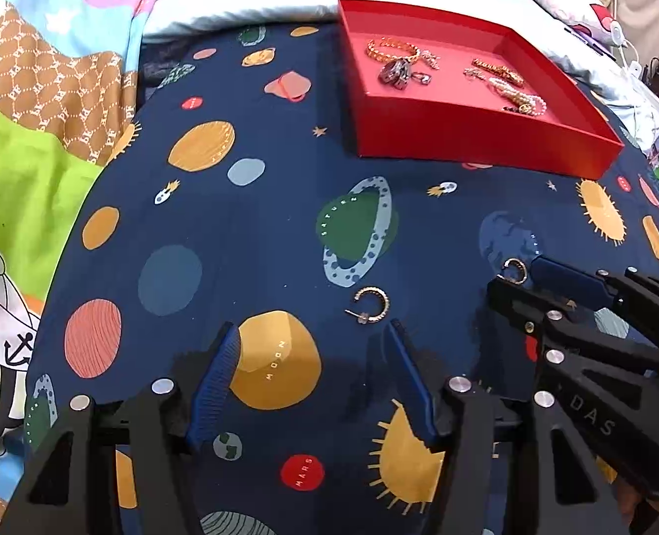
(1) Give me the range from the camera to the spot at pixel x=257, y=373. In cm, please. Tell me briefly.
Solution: Roughly 13.3cm.
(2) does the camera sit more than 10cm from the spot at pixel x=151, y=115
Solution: Yes
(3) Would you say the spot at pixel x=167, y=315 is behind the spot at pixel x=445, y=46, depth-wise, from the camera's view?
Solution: No
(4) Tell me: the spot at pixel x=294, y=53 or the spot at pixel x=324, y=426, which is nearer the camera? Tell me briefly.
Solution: The spot at pixel x=324, y=426 is nearer the lens.
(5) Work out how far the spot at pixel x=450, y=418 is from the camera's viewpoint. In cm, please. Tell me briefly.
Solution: Its depth is about 6.9cm.
